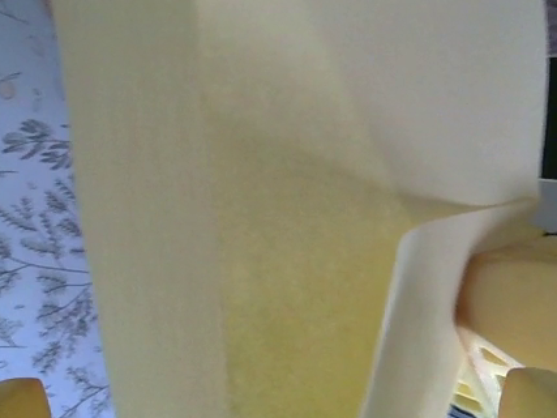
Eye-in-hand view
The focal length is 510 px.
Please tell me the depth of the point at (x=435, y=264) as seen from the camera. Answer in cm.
9.5
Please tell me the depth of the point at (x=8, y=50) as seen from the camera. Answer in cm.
24.9
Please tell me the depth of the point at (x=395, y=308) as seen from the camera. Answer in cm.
8.5
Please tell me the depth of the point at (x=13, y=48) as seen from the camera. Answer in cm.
25.2
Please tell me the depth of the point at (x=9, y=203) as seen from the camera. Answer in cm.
24.2
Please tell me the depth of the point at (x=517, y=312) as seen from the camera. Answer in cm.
10.5
